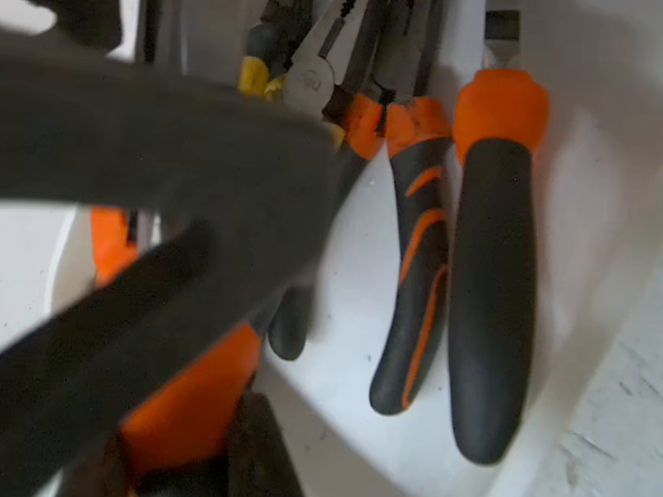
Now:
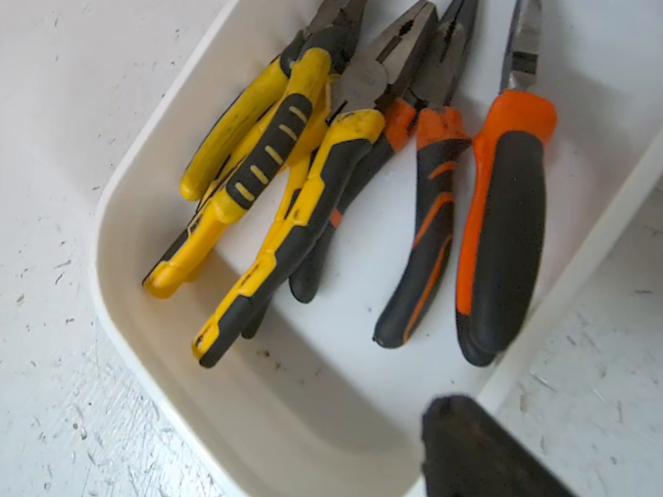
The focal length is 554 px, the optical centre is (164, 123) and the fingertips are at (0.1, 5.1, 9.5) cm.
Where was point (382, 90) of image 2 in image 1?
[330, 95]
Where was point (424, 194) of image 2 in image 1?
[404, 216]
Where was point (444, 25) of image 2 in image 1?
out of view
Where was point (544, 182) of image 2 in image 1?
[535, 199]
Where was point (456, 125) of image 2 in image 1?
[432, 120]
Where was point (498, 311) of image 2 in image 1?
[488, 402]
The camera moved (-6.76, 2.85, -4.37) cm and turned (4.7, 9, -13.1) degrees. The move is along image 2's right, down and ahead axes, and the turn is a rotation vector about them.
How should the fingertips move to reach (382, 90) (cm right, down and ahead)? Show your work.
Same point in image 1: (330, 95)
Lens distortion: small
Without the rotation = (330, 95) rotated by (-4.7, -9, 13.1) degrees = (236, 168)
Parallax in x = 236 − 382 = -146 px
Pixels from centre = 236 − 164 = 72 px
Depth = (focal length × move right − pixels from centre × move ahead) ÷ parallax = (554 × (-6.76) − 72 × (-4.37)) ÷ (-146) = (-3745.04 − (-314.64)) ÷ (-146) = -3430.4 ÷ (-146) = 23.5 cm
Right of the camera = (x − centre x) × depth ÷ focal length = (382 − 164) × 23.5 ÷ 554 = 9.2 cm
Down from the camera = (y − centre y) × depth ÷ focal length = (90 − 123) × 23.5 ÷ 554 = -1.4 cm
Offset = (right, down, depth) − fingertips = (9.2, -1.4, 23.5) − (0.1, 5.1, 9.5) = (9.1, -6.5, 14.0) cm
Would the fingertips close on that exact spot? no
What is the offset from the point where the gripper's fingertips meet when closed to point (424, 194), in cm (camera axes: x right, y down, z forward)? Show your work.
Same point in image 1: (404, 216)
Lens distortion: small
Without the rotation = (404, 216) rotated by (-4.7, -9, 13.1) degrees = (280, 298)
Parallax in x = 280 − 424 = -144 px
Pixels from centre = 280 − 164 = 116 px
Depth = (focal length × move right − pixels from centre × move ahead) ÷ parallax = (554 × (-6.76) − 116 × (-4.37)) ÷ (-144) = (-3745.04 − (-506.92)) ÷ (-144) = -3238.12 ÷ (-144) = 22.5 cm
Right of the camera ≈ 10.5 cm
Down from the camera ≈ 2.7 cm
Offset = (right, down, depth) − fingertips = (10.5, 2.7, 22.5) − (0.1, 5.1, 9.5) = (10.4, -2.4, 13.0) cm
Would the fingertips close on that exact spot? no
